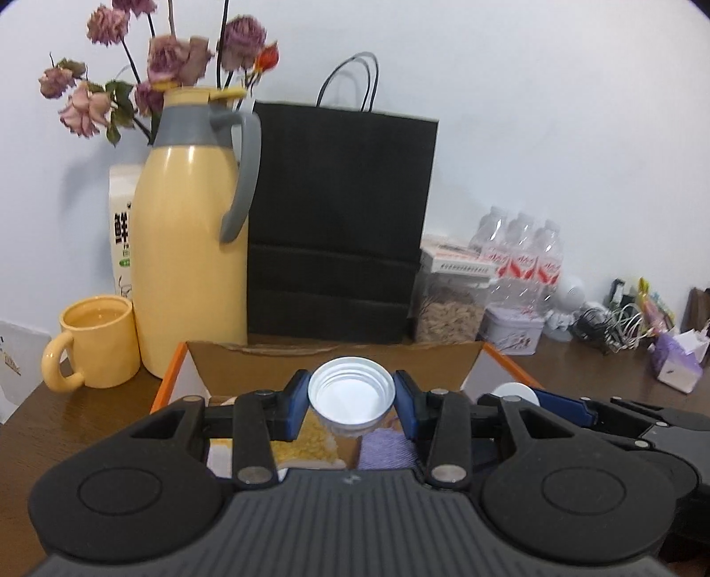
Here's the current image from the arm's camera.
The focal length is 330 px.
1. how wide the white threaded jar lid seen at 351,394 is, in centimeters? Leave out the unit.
3.4
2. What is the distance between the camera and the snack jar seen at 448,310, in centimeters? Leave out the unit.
46.6
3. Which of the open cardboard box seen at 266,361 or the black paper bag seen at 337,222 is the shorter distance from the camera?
open cardboard box
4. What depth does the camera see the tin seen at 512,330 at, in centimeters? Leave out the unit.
48.0
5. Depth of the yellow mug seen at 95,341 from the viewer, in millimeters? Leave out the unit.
264
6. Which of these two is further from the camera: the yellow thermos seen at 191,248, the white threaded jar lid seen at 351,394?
yellow thermos
